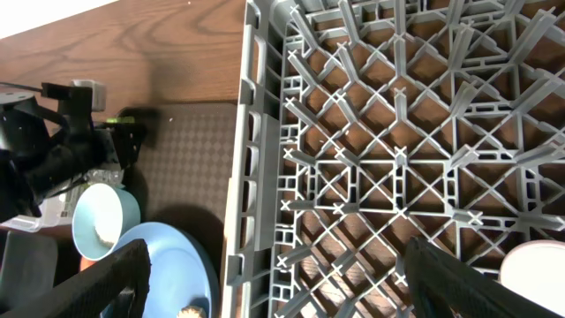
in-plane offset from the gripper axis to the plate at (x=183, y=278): Left by 0.14 metres; down by 0.26 metres.
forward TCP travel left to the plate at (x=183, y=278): 0.23 metres.
